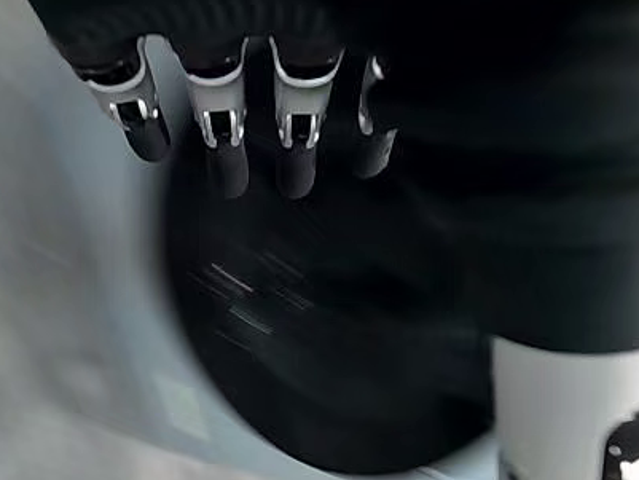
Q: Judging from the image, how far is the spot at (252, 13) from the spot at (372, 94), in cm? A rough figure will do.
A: Roughly 2cm in a straight line.
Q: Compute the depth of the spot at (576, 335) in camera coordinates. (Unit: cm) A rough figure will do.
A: It's 13cm away.
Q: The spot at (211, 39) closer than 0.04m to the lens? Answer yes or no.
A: no
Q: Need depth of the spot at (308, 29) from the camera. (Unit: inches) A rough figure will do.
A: 3in, roughly.
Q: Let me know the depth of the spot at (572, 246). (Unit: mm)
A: Estimated at 92mm.
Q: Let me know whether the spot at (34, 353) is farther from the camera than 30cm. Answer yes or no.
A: yes
